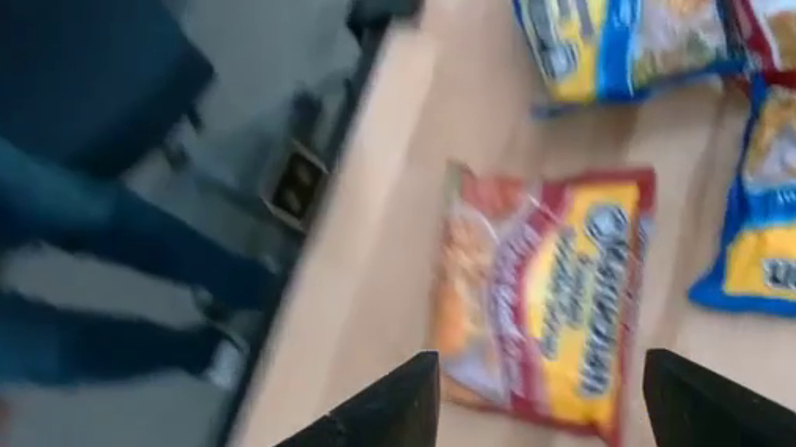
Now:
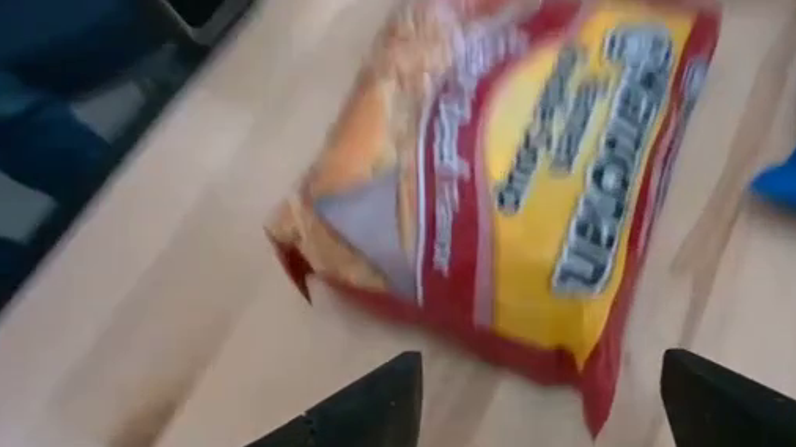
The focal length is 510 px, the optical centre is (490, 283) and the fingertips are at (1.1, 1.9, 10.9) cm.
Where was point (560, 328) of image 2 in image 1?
[587, 413]
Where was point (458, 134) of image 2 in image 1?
[511, 312]
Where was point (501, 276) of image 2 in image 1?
[550, 393]
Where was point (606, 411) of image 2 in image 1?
out of view
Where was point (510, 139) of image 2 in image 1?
[540, 311]
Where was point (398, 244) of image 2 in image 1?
[490, 382]
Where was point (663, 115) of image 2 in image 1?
[627, 271]
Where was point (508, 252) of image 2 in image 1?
[553, 380]
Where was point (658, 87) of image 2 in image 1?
[620, 254]
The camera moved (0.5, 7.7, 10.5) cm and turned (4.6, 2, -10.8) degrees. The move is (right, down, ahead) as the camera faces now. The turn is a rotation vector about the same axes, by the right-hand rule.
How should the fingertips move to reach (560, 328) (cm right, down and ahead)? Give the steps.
In image 1: (587, 413)
Lens distortion: small
With the camera's turn undone = (587, 413) rotated by (-4.6, -2, 10.8) degrees = (541, 471)
Parallax in y = 471 - 328 = 143 px
Pixels from centre = 471 - 283 = 188 px
Depth = (focal length * move down - pixels from centre * move ahead) / parallax = (510 * 7.7 - 188 * 10.5) / 143 = (3927 - 1974) / 143 = 1953 / 143 = 13.7 cm
Right of the camera = (x - centre x) * depth / focal length = (560 - 490) * 13.7 / 510 = 1.9 cm
Down from the camera = (y - centre y) * depth / focal length = (328 - 283) * 13.7 / 510 = 1.2 cm
From the fingertips = (right, down, depth) - fingertips = (1.9, 1.2, 13.7) - (1.1, 1.9, 10.9) = (0.8, -0.7, 2.8) cm
Between the fingers? no
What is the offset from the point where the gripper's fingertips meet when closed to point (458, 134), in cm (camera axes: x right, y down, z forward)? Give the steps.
In image 1: (511, 312)
Lens distortion: small
With the camera's turn undone = (511, 312) rotated by (-4.6, -2, 10.8) degrees = (484, 355)
Parallax in y = 355 - 134 = 221 px
Pixels from centre = 355 - 283 = 72 px
Depth = (focal length * move down - pixels from centre * move ahead) / parallax = (510 * 7.7 - 72 * 10.5) / 221 = (3927 - 756) / 221 = 3171 / 221 = 14.3 cm
Right of the camera = (x - centre x) * depth / focal length = (458 - 490) * 14.3 / 510 = -0.9 cm
Down from the camera = (y - centre y) * depth / focal length = (134 - 283) * 14.3 / 510 = -4.2 cm
From the fingertips = (right, down, depth) - fingertips = (-0.9, -4.2, 14.3) - (1.1, 1.9, 10.9) = (-2.0, -6.1, 3.4) cm
Between the fingers? no
